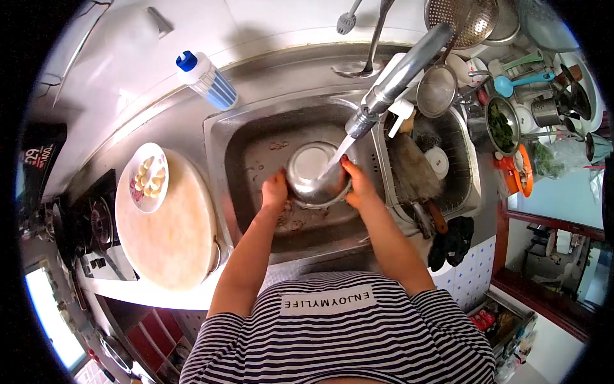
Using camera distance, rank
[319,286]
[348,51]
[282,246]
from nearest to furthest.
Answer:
[319,286] < [348,51] < [282,246]

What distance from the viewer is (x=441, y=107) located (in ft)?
0.89

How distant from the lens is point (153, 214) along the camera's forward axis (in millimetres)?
417

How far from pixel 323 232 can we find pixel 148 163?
551 millimetres

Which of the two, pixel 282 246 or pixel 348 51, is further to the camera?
pixel 282 246

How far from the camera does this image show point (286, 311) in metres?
0.23

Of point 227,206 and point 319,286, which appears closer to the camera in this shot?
point 319,286

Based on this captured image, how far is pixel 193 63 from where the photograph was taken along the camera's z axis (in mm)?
235

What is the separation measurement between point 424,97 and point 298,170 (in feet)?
1.00

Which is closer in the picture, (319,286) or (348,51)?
(319,286)

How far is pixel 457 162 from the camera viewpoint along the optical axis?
465 millimetres

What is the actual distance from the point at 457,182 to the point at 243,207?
0.68 m

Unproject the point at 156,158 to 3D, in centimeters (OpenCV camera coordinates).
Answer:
(-39.8, -9.2, 40.1)

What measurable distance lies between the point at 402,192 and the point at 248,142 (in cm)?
47.5

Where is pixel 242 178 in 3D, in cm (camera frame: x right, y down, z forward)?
(-20.5, -4.4, 60.2)

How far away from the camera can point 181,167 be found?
0.41m

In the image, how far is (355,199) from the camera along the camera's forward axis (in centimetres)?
42.2

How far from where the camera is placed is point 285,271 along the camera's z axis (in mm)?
441

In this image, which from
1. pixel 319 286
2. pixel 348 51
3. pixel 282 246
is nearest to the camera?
pixel 319 286

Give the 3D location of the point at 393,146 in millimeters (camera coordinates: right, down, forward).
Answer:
(234, -126, 489)

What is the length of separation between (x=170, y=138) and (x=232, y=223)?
0.44 meters

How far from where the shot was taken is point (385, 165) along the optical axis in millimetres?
440

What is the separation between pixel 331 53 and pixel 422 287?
0.54 metres
